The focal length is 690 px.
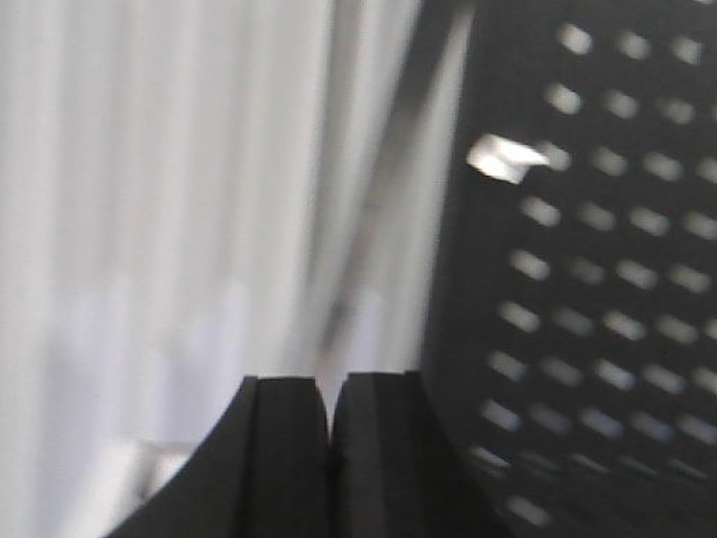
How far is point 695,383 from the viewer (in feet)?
0.753

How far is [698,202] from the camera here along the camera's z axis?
0.221m

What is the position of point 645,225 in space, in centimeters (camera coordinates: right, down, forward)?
(9.0, -1.4, 22.1)

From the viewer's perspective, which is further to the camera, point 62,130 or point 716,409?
point 62,130

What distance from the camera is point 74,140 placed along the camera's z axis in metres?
0.867

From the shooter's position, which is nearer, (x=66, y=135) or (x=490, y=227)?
(x=490, y=227)

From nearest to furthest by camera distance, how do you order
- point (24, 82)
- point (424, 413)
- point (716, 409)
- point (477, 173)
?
point (424, 413)
point (477, 173)
point (716, 409)
point (24, 82)

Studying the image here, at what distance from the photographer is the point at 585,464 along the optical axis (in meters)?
0.232

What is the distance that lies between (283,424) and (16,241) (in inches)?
35.73

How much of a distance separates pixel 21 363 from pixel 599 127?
862 millimetres

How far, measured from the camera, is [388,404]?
0.101 metres

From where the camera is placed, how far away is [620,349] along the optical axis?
227 mm

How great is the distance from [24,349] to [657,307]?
2.784 ft

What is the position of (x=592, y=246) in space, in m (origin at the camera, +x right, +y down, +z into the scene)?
(0.073, -0.007, 0.221)

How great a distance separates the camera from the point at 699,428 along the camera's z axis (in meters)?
0.233

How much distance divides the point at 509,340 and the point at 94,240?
77.2 cm

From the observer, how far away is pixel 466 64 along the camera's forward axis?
0.208 m

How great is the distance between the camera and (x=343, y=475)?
87mm

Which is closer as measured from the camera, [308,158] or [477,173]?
[477,173]

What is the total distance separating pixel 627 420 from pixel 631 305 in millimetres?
38

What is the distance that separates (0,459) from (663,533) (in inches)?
36.18

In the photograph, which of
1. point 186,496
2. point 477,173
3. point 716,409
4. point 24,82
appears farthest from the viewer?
point 24,82

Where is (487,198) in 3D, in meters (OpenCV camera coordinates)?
(0.040, -0.022, 0.213)
